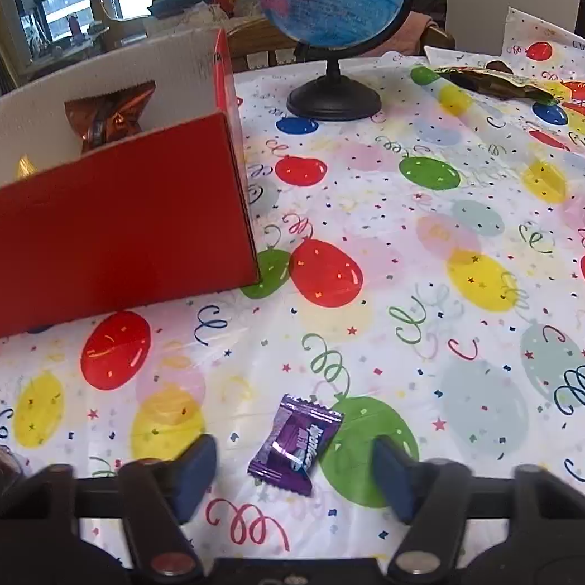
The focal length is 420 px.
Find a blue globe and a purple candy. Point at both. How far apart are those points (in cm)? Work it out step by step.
Blue globe: pixel (334, 0), depth ≈ 24.9 cm
Purple candy: pixel (296, 445), depth ≈ 17.4 cm
Gap across the image ≈ 32.2 cm
Depth gap = 24.9 − 17.4 = 7.5 cm
Distance = √(gap across the image² + depth gap²) = √(32.2² + 7.5²) = 33.1 cm
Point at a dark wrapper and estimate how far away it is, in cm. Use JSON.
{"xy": [496, 80], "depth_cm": 38.1}
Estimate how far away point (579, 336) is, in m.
0.202
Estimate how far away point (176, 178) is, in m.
0.167
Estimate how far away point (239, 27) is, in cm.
62.6
